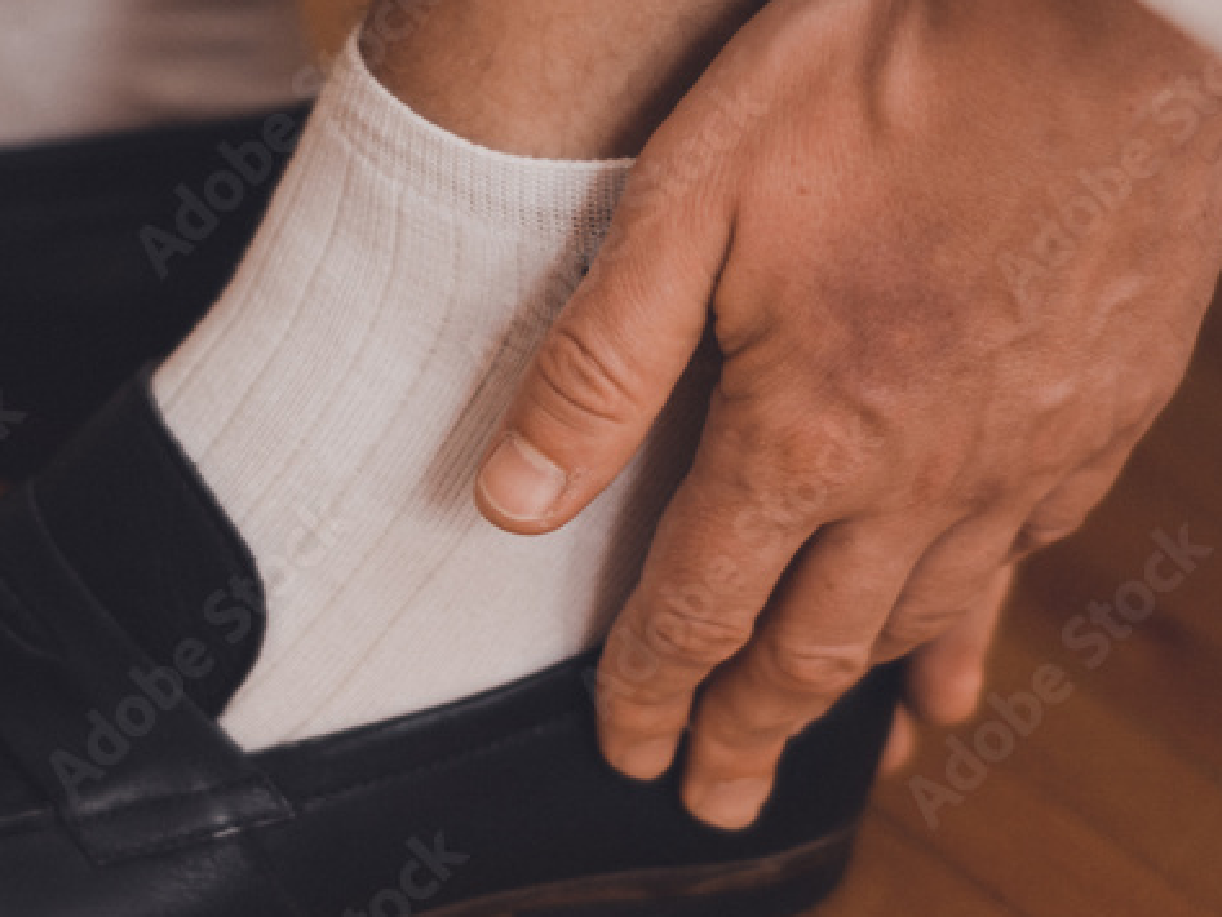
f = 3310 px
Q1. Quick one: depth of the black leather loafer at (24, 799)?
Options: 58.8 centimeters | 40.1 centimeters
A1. 58.8 centimeters

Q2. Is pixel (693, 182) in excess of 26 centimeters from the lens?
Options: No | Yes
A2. Yes

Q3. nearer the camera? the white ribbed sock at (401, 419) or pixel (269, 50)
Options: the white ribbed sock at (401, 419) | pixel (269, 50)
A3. the white ribbed sock at (401, 419)

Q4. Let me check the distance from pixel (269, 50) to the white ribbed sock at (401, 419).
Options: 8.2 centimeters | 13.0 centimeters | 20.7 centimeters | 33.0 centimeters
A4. 20.7 centimeters

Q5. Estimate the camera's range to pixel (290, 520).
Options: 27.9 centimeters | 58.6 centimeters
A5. 58.6 centimeters

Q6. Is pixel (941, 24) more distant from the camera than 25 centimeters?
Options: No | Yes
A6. Yes

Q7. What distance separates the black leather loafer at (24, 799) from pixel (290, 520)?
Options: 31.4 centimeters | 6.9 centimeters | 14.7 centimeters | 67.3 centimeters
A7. 6.9 centimeters

